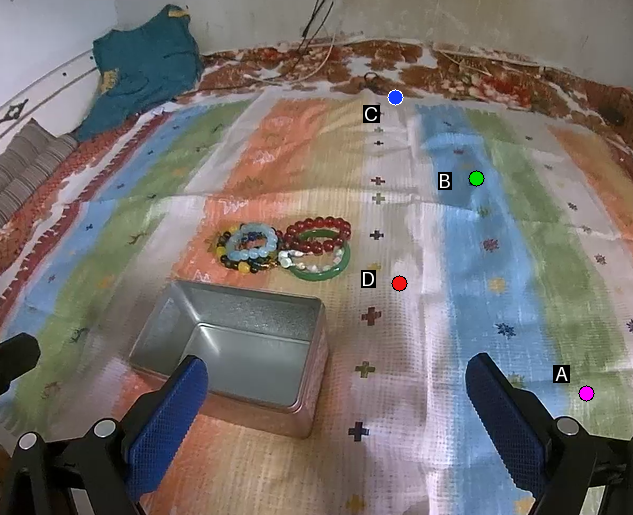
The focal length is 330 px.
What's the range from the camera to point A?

around 21 cm

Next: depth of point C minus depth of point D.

around 36 cm

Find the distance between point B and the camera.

around 44 cm

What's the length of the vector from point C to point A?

around 70 cm

